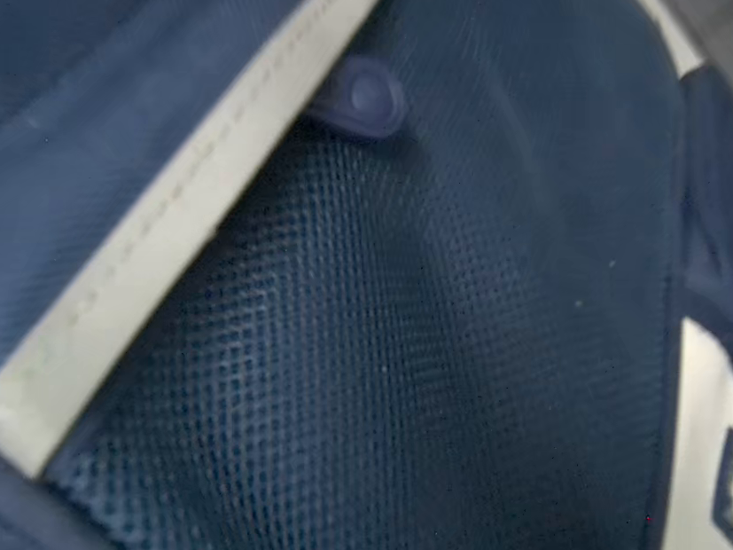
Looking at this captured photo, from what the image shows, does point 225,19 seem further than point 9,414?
Yes

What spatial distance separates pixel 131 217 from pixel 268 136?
0.025 metres

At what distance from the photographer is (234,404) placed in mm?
78

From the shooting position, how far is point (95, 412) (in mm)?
67

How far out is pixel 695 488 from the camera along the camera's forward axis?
160 mm

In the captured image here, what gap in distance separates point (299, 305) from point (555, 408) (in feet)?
0.209

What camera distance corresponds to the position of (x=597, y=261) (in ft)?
0.500

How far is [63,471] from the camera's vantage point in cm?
6.3

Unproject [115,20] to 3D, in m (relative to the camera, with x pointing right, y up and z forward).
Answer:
(-0.038, 0.036, 0.090)

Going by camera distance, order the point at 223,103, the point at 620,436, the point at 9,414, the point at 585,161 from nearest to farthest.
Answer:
the point at 9,414 → the point at 223,103 → the point at 620,436 → the point at 585,161

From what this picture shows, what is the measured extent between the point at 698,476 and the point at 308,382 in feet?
0.421

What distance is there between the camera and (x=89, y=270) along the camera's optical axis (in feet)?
0.228

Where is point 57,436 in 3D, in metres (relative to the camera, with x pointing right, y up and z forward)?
(-0.034, -0.016, 0.064)

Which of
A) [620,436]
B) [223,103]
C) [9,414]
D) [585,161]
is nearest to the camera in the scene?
[9,414]

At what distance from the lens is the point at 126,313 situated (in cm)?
7.0

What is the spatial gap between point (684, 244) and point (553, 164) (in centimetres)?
5.8

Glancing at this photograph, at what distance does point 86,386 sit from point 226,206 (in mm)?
28

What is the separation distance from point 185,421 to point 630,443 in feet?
0.337

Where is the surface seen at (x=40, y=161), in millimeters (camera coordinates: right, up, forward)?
(-42, 14, 75)

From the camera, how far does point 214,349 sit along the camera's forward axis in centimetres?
7.8

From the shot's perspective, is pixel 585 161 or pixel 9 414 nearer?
pixel 9 414

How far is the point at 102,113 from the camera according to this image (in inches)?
3.15

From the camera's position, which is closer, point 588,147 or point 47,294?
point 47,294
